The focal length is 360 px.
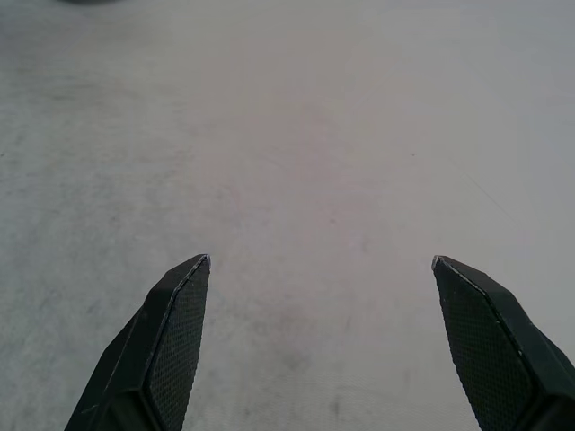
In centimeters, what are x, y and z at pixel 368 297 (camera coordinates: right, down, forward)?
(3.9, 3.8, 16.3)

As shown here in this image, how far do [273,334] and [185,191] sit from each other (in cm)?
9.1

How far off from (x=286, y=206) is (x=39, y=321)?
4.84 inches

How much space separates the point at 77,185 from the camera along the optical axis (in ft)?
0.625

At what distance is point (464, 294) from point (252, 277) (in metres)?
0.101

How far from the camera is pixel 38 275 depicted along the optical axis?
158 mm

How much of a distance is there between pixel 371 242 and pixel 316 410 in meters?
0.083

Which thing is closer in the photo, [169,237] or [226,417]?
[226,417]

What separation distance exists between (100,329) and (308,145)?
14.9 centimetres

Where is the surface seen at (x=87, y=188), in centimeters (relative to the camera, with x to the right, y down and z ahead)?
(-10.5, -1.5, 19.0)

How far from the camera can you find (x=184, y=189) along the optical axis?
0.639 feet

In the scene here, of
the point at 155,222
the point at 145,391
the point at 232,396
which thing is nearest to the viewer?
the point at 145,391

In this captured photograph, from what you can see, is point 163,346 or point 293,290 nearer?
point 163,346

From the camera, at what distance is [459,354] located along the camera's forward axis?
0.087m

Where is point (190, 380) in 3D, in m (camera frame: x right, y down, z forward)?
(-0.022, 0.039, 0.084)

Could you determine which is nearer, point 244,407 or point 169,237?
point 244,407

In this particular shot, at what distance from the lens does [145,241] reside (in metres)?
0.172

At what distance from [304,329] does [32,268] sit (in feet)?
0.412

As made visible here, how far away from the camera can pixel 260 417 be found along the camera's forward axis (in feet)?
0.437

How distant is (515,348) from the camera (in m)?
0.067

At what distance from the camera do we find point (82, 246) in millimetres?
167

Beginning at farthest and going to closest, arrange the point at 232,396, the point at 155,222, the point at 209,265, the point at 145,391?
the point at 155,222 > the point at 232,396 > the point at 209,265 > the point at 145,391

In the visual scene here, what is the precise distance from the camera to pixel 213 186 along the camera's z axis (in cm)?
19.7
